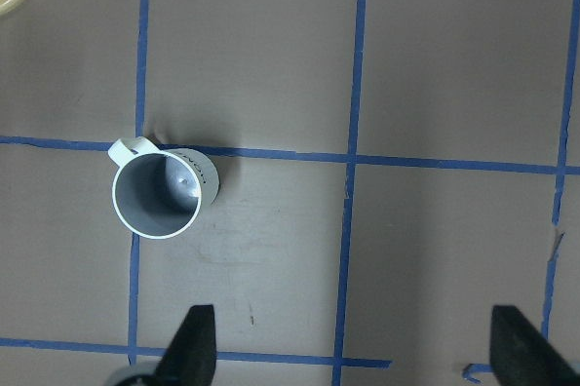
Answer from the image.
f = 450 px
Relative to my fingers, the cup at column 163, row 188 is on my left.
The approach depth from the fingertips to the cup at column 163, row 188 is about 360 mm.
